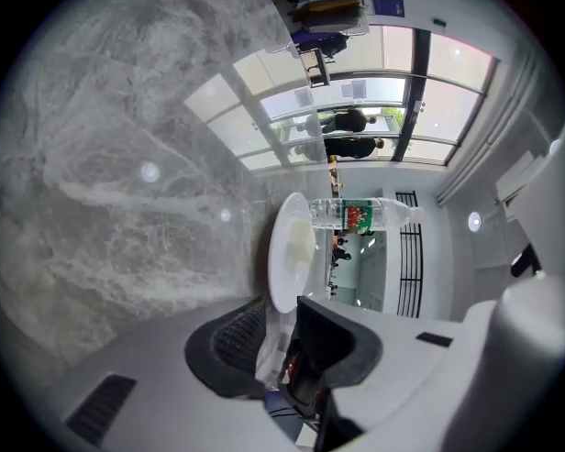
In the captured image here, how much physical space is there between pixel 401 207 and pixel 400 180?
223.80 inches

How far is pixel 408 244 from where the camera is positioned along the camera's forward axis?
3905 mm

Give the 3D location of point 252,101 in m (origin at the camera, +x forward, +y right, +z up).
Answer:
(0.106, -0.029, 0.121)

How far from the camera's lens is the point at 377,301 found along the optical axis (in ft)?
13.601

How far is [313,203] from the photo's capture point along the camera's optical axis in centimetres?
30.8

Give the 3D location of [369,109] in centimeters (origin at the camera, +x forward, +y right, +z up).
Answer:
(246.1, 212.9, 286.8)

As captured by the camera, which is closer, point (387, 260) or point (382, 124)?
point (382, 124)

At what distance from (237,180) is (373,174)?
5411 mm

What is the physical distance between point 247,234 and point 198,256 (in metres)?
0.047

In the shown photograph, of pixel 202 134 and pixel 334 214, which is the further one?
pixel 334 214

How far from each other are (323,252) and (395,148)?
193.63 inches

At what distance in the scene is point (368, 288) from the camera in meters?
5.186

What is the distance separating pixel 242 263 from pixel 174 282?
2.18 inches

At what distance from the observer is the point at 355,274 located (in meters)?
5.409

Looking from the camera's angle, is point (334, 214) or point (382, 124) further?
point (382, 124)

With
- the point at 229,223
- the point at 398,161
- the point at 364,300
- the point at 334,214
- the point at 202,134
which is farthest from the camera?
the point at 364,300

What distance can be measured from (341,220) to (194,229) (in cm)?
26.7

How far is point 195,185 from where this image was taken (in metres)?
0.071

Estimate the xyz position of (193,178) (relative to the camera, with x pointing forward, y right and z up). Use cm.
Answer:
(6.9, -5.1, 2.8)

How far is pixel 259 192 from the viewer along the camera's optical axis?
13.0 centimetres

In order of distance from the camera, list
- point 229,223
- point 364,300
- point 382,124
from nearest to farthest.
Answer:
1. point 229,223
2. point 382,124
3. point 364,300

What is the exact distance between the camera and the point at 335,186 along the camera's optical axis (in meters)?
4.553

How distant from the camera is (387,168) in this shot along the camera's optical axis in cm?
367.6
